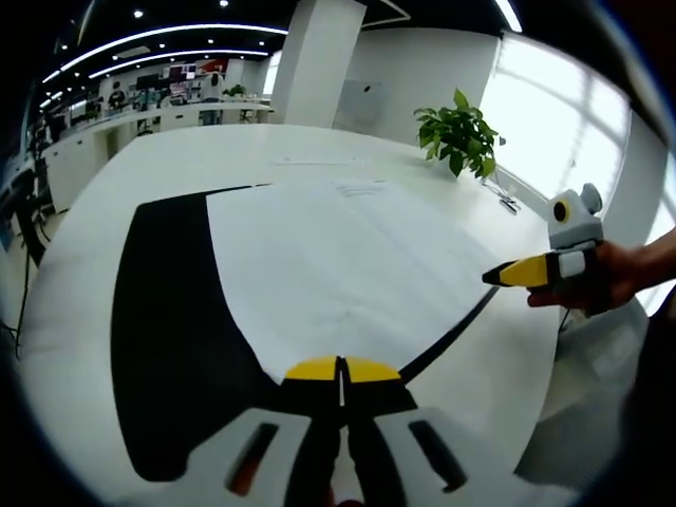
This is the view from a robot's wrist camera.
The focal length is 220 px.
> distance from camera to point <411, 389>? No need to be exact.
Somewhere near 13 centimeters.
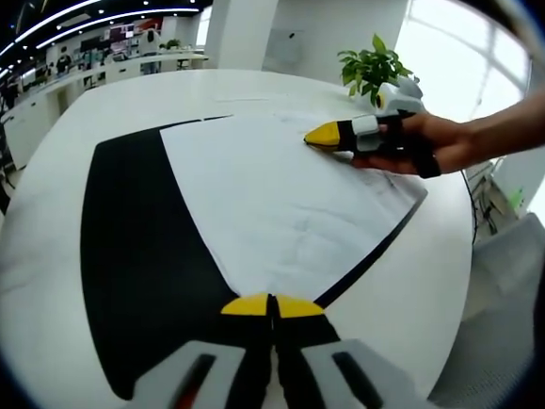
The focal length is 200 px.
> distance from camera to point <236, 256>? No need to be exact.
Somewhere near 14 centimeters.
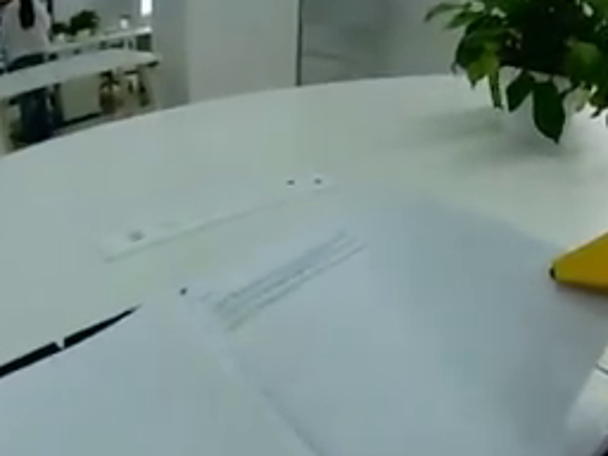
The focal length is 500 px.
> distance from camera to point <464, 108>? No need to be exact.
Somewhere near 104 centimeters.
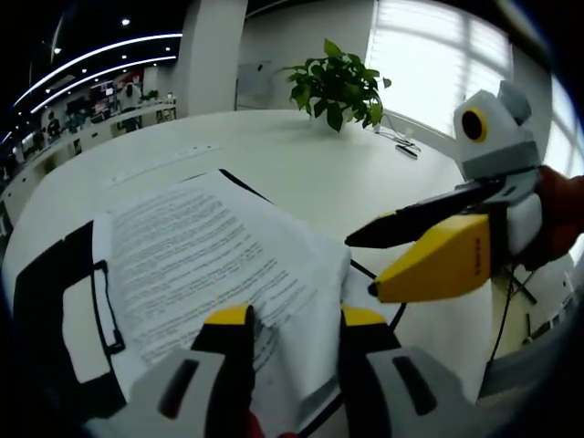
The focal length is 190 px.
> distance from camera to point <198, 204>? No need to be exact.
Somewhere near 20 centimeters.
